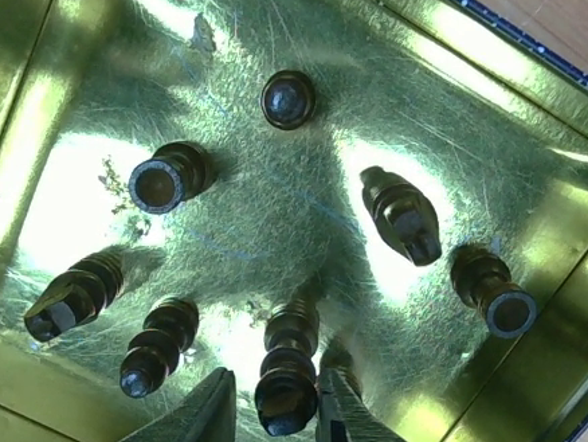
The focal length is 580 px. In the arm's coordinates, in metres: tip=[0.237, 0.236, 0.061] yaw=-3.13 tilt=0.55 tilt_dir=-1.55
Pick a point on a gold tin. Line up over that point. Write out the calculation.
Gold tin: at (71, 75)
Going straight down, the gripper lands at: (275, 382)
Offset right in the picture ≈ -0.058 m
Offset up in the picture ≈ 0.077 m
Picture right, in the arm's axes = (cos(yaw), sin(yaw)) = (cos(-3.13), sin(-3.13)) = (-1.000, -0.012)
Picture up, in the arm's axes = (-sin(yaw), cos(yaw)) = (0.012, -1.000)
Move = offset right · picture right + offset up · picture up = -0.058 · (-1.000, -0.012) + 0.077 · (0.012, -1.000) = (0.059, -0.076) m
Goal = tip + move = (0.237, 0.236) + (0.059, -0.076) = (0.296, 0.160) m
Length of the move = √(0.059² + (-0.076)²) = 0.096 m
Already lined up (within 0.02 m)? 0.096 ≥ 0.02, so no
